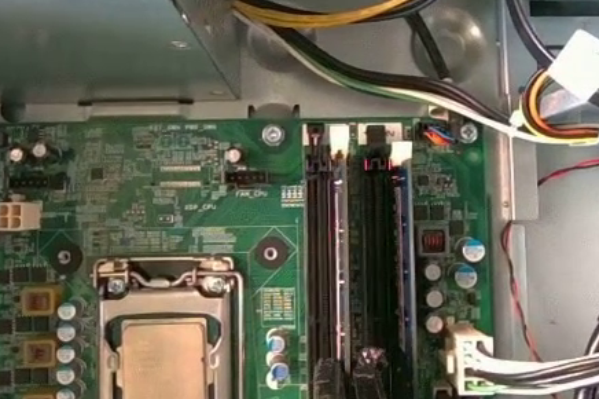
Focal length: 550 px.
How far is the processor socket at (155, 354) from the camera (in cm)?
19.6
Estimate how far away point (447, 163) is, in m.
0.204
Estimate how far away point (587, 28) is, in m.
0.213
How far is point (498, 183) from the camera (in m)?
0.212
